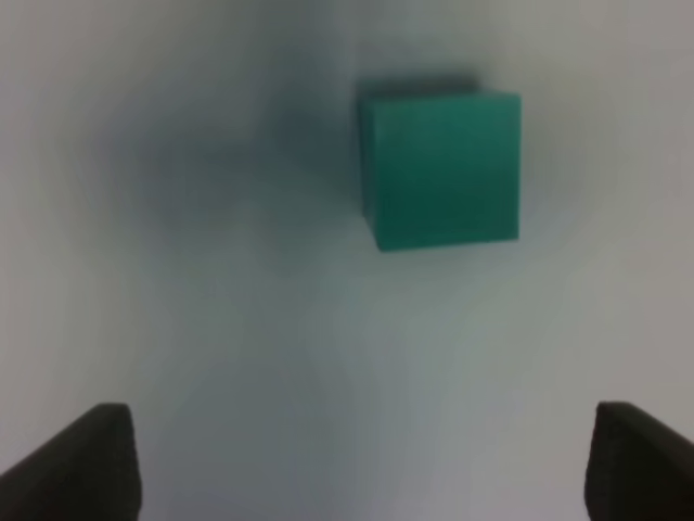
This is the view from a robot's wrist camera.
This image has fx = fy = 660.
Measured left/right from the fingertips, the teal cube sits 1.9 cm right.
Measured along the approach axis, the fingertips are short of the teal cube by 6.1 cm.
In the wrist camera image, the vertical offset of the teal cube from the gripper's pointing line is 3.7 cm up.
